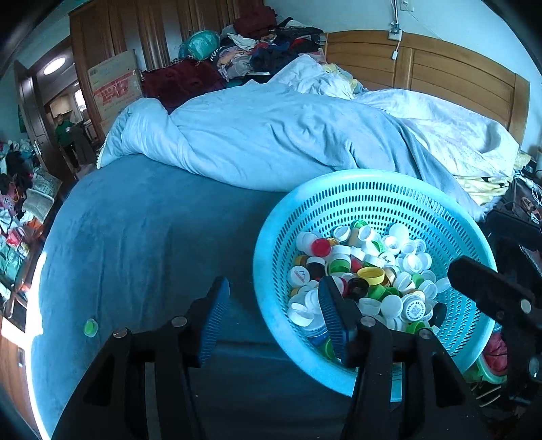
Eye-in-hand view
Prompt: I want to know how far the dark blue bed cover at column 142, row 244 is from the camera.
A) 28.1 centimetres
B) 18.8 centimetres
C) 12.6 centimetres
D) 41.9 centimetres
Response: D)

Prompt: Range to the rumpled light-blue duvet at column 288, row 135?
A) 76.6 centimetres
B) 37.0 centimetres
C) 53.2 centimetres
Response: C)

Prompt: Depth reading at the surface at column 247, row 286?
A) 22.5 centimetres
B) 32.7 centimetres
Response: B)

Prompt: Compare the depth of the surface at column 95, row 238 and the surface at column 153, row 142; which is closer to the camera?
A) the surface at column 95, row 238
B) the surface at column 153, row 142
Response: A)

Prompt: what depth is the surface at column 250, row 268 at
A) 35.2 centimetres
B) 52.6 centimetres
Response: A)

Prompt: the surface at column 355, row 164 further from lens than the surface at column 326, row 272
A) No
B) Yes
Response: B)

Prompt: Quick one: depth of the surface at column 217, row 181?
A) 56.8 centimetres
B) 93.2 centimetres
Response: A)

